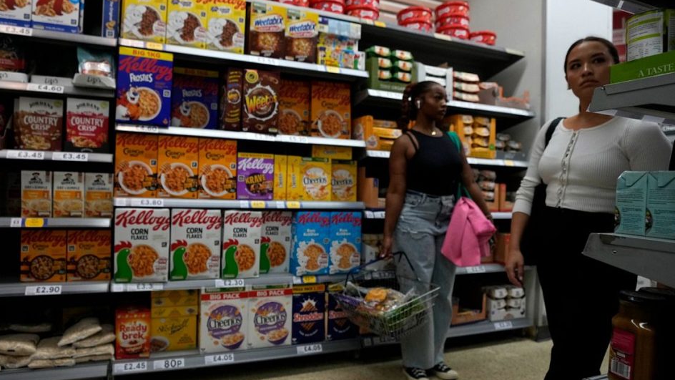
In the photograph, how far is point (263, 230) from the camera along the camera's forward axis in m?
3.06

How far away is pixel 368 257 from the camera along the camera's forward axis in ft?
10.8

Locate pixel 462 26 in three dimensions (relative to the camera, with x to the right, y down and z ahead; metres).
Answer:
(1.03, -1.35, 3.70)

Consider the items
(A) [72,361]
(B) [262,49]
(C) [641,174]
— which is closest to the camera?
(C) [641,174]

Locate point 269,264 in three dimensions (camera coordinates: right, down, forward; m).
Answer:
(-0.47, 0.51, 3.08)

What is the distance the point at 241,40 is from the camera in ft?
9.63

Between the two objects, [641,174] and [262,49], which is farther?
[262,49]

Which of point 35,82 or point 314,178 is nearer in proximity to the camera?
point 35,82

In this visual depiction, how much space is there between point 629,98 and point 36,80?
113 inches

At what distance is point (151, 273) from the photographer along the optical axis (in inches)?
107

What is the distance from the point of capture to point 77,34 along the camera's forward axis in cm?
260

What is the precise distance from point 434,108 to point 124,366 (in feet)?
7.87

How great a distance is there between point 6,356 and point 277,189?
178 cm

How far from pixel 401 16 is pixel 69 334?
3.21 metres

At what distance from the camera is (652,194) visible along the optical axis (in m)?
1.03

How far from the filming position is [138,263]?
2688mm

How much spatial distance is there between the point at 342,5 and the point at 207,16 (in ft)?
3.36

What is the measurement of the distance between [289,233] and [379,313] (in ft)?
3.33

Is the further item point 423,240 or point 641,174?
point 423,240

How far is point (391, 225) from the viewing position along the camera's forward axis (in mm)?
2810

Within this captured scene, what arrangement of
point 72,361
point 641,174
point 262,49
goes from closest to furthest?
point 641,174 → point 72,361 → point 262,49

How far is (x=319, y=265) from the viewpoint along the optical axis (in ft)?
10.3

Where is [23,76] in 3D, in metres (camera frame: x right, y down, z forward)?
(-1.78, -0.65, 2.55)
